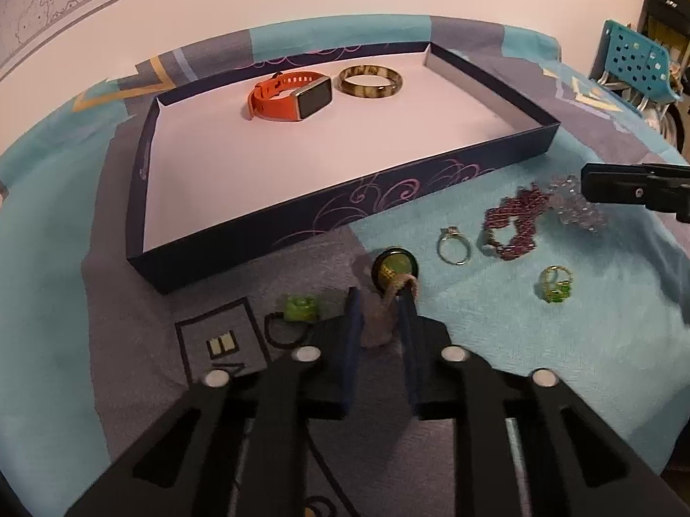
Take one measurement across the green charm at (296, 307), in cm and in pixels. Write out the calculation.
Real size ≈ 1.4 cm
Opposite edges: (284, 307), (318, 309)
Apparent size = √((318 − 284)² + (309 − 307)²) = 34 px
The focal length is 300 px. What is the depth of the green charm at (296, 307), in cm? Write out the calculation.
Depth = focal length × real size / apparent size = 300 × 1.4 / 34 = 12.4 cm
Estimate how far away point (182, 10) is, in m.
0.215
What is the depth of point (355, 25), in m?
0.320
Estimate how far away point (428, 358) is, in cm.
7.8
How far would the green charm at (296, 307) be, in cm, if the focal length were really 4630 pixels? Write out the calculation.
Depth = focal length × real size / apparent size = 4630 × 1.4 / 34 = 190.6 cm
